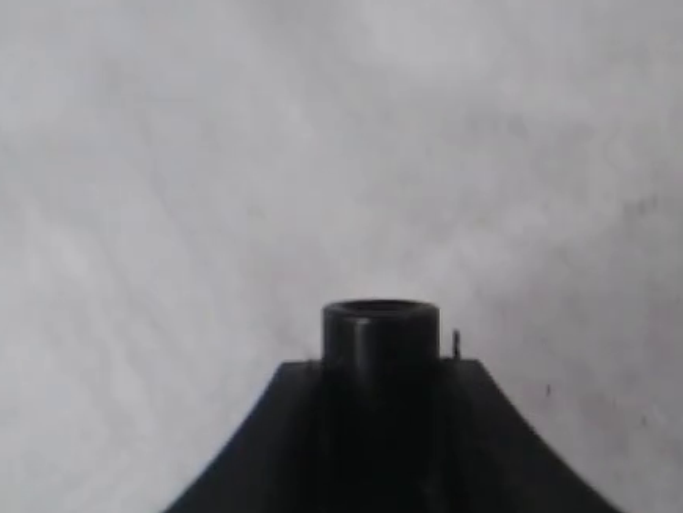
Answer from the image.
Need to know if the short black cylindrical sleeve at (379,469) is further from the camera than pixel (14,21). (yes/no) no
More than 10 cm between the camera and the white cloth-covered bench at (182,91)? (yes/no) yes
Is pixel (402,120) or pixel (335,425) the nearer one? pixel (335,425)
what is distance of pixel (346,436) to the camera 10.9 cm
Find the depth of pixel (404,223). 22.8 cm
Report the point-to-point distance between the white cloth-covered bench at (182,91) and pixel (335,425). 14.4 cm
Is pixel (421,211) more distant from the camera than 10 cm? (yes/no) yes
